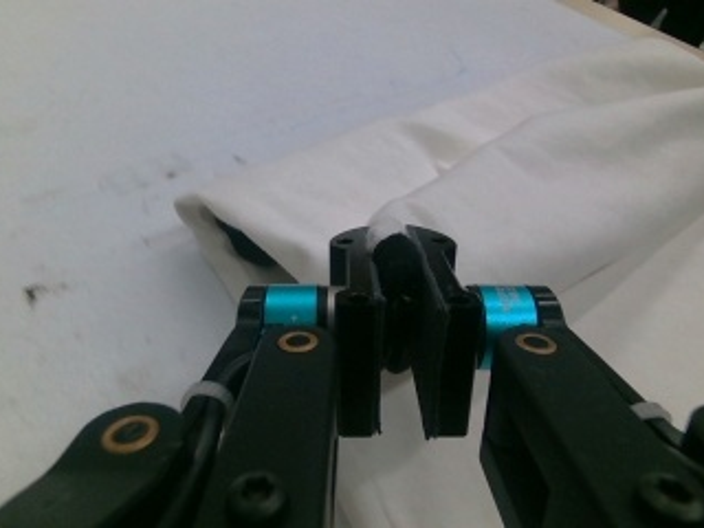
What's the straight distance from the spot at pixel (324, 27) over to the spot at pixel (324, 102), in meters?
Just about 0.102 m.

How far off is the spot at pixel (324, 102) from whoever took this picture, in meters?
That's 0.271 m.

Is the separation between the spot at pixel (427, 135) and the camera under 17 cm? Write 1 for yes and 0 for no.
0

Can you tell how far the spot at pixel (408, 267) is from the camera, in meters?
0.097 m, roughly.

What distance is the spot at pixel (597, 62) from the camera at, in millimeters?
Somewhere near 295 mm.

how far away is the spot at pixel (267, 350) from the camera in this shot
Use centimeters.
About 7.1 cm from the camera.

